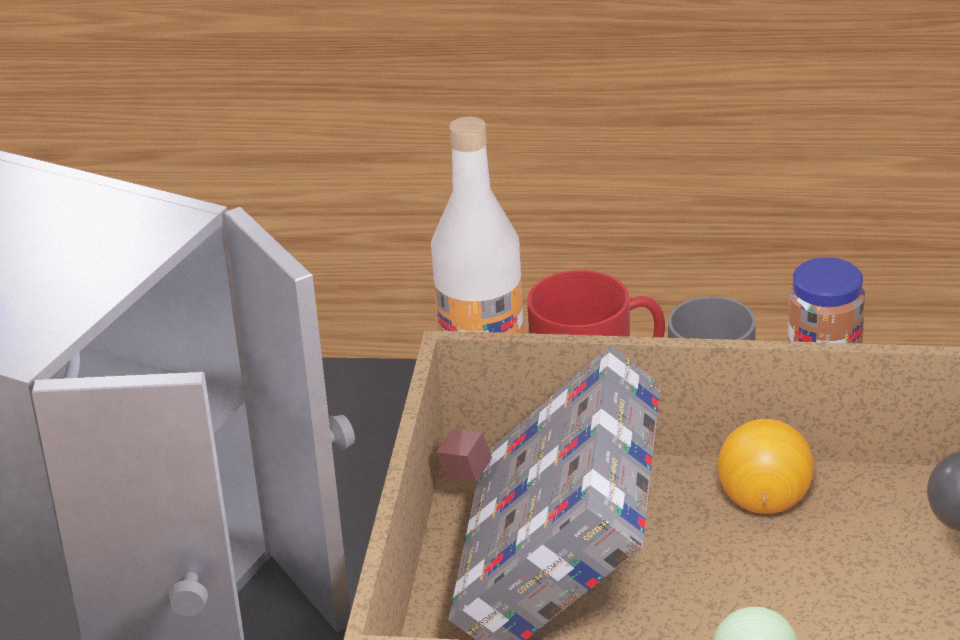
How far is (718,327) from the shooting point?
208.3 cm

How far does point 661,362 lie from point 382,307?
1639 mm

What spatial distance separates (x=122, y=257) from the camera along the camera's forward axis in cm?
168.4

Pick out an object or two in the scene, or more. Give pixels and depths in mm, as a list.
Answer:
- block [464, 455]: 1899 mm

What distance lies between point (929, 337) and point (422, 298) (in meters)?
0.780

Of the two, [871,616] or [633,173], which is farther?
[633,173]

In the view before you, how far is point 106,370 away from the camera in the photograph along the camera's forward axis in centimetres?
185.5

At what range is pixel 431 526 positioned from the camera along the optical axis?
6.372 ft

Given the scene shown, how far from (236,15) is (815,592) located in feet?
9.170

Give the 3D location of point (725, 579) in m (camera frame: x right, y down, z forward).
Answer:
(0.200, 0.212, 1.866)

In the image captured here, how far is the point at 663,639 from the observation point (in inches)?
71.31

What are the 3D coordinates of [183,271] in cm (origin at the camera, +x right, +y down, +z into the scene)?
(-23.1, -3.8, 178.0)

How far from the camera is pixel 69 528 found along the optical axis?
1.619 meters

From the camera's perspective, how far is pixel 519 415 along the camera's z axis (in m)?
2.002

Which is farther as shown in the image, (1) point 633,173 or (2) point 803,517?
(1) point 633,173

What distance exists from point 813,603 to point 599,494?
0.758ft

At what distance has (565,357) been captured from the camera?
1.960 m

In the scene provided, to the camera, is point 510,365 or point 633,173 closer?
point 510,365
